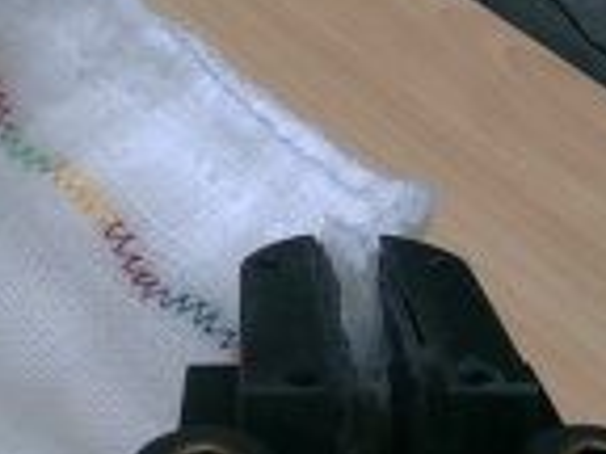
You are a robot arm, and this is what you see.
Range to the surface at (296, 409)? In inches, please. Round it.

Roughly 3 in from the viewpoint.

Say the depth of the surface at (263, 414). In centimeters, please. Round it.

Its depth is about 7 cm.

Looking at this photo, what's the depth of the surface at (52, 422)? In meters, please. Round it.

It's 0.11 m away.

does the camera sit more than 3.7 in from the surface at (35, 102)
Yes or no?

yes

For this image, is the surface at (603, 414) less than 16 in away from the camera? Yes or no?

yes

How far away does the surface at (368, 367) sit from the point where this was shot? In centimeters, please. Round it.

10 cm.

